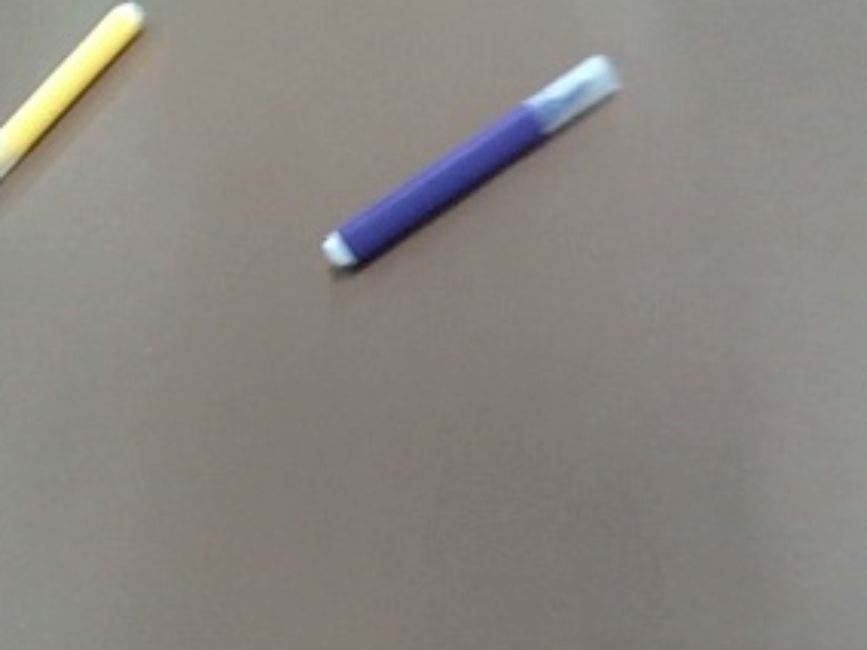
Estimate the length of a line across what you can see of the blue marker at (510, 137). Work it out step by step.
Real size ≈ 13.5 cm
Edges: (328, 261), (611, 69)
Size in pixels = sqrt((611 - 328)^2 + (261 - 69)^2) = 342 px
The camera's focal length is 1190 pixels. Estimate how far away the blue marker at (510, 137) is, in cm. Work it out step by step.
Depth = focal length * real size / size in pixels = 1190 * 13.5 / 342 = 47.0 cm
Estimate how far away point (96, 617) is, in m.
0.411
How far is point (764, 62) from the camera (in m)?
0.453
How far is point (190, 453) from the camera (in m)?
0.439
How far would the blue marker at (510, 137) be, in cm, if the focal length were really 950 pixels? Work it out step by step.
Depth = focal length * real size / size in pixels = 950 * 13.5 / 342 = 37.5 cm
